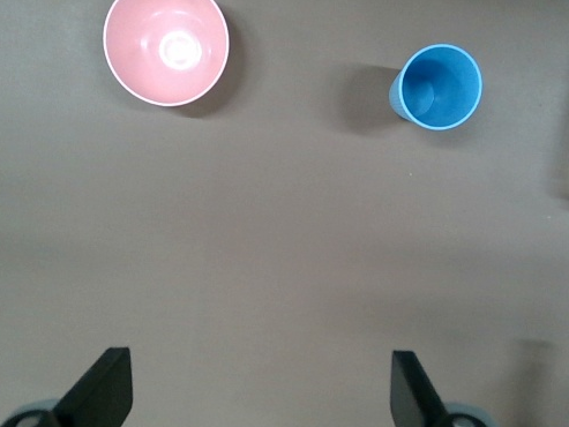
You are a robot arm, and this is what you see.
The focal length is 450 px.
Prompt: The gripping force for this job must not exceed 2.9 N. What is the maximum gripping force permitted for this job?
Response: 2.9 N

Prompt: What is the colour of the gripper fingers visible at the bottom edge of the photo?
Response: Black

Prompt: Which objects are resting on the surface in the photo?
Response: A pink bowl and a blue cup

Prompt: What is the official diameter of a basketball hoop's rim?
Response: 18 inches (about 46 cm)

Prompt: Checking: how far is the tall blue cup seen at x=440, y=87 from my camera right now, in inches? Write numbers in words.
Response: twenty inches

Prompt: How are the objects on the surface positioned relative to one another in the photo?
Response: The blue cup is to the right of the pink bowl.

